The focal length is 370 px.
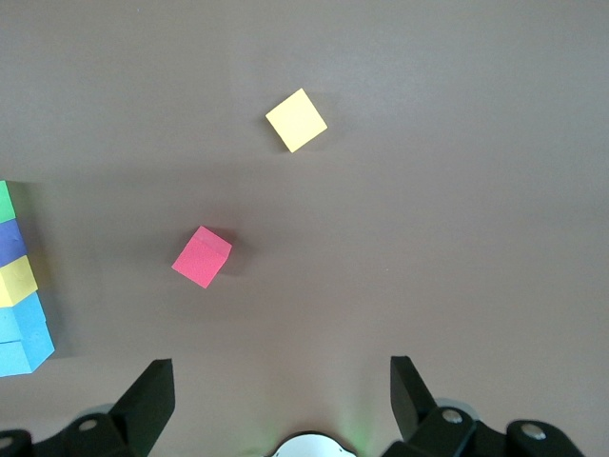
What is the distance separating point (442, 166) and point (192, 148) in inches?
15.32

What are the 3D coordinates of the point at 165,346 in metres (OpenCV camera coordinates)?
(-0.251, 0.206, 0.650)

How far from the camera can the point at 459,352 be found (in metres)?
0.69

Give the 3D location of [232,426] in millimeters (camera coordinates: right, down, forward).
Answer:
(-143, 379, 707)

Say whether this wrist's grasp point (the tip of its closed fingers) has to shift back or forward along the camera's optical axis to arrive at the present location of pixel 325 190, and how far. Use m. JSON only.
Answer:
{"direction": "forward", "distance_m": 0.422}

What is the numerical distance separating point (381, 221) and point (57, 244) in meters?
0.53

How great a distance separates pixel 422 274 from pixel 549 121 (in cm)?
31.3

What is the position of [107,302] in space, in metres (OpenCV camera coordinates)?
(-0.339, 0.123, 0.621)

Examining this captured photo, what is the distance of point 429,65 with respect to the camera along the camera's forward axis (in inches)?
21.24

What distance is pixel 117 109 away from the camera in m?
0.54

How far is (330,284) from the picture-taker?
632mm

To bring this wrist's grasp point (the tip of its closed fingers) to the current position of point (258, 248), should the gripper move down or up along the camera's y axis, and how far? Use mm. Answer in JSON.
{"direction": "up", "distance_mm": 29}

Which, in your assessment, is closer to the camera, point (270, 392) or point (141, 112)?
point (141, 112)

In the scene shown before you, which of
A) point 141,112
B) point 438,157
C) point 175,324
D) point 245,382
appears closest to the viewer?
point 141,112

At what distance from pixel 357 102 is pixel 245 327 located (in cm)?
41.7

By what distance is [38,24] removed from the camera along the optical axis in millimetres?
500

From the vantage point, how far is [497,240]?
0.62 meters

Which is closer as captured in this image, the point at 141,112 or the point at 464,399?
the point at 141,112

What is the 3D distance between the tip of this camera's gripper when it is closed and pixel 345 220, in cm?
45.0

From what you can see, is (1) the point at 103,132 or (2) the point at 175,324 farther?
(2) the point at 175,324

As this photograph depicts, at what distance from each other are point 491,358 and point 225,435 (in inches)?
21.01

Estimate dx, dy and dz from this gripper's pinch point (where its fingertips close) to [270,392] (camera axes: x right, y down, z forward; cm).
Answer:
(-5.7, 24.6, 52.6)

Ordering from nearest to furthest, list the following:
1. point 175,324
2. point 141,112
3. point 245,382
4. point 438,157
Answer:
point 141,112
point 438,157
point 175,324
point 245,382

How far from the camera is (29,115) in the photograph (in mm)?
532

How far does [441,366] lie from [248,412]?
0.38 m

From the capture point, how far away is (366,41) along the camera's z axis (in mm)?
527

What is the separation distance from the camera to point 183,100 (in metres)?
0.54
